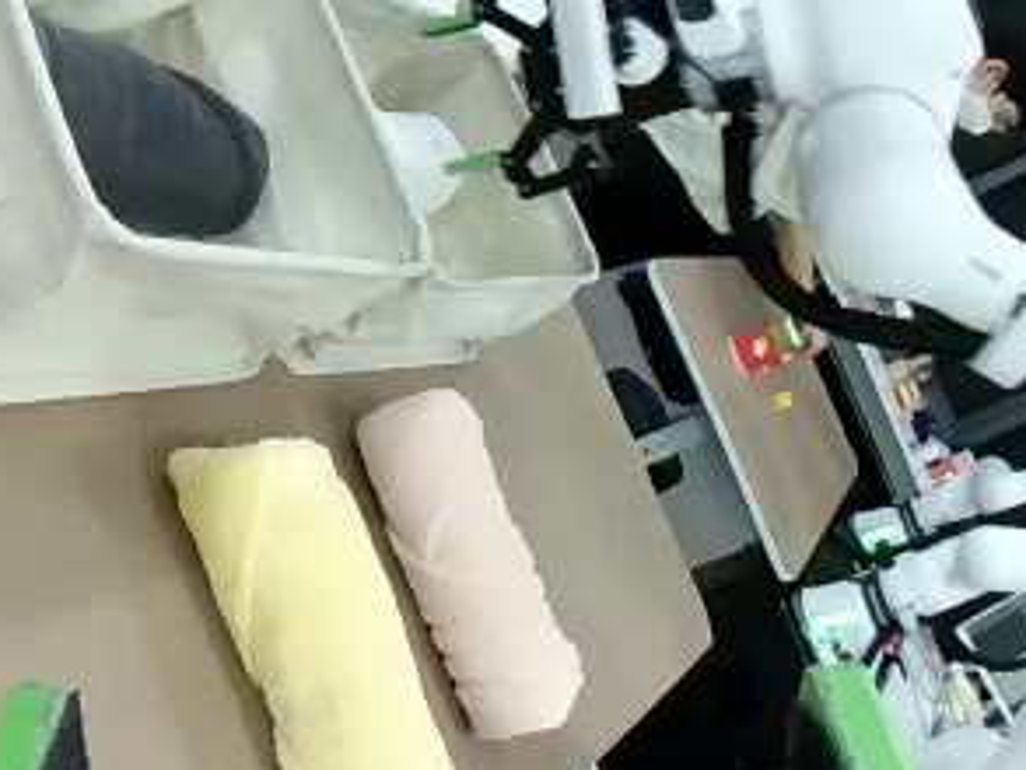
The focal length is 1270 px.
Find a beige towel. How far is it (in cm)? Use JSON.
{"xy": [467, 596], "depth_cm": 73.6}
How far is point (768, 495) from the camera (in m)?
2.036
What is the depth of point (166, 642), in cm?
56.2
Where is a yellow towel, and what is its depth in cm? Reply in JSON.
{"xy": [327, 670], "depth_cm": 56.9}
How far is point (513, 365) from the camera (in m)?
1.057
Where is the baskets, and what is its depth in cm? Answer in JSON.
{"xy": [5, 194], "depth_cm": 44.8}
